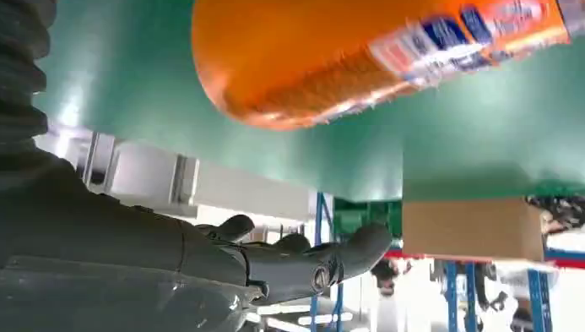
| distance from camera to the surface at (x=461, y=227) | 66 centimeters |
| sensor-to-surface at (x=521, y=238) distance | 60 centimeters |
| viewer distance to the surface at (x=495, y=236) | 62 centimeters |
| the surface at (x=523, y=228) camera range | 60 centimeters |
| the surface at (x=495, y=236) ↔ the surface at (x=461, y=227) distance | 6 centimeters |
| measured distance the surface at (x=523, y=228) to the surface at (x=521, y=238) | 2 centimeters |
